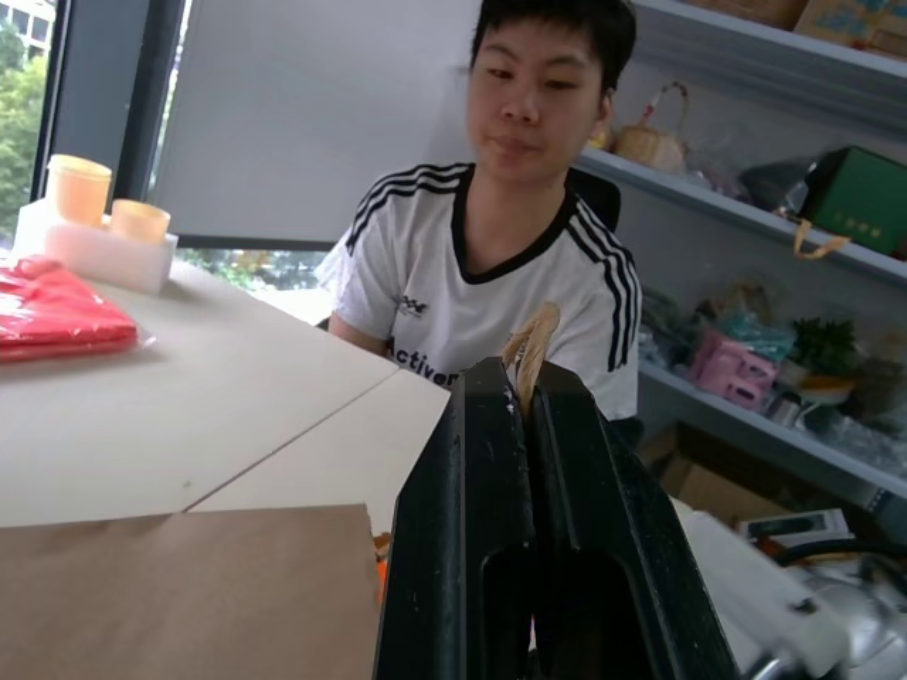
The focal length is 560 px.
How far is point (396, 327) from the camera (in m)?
0.84
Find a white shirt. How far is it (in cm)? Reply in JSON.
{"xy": [398, 279], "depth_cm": 82.2}
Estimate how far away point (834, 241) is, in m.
1.31
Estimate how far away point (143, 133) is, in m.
0.92
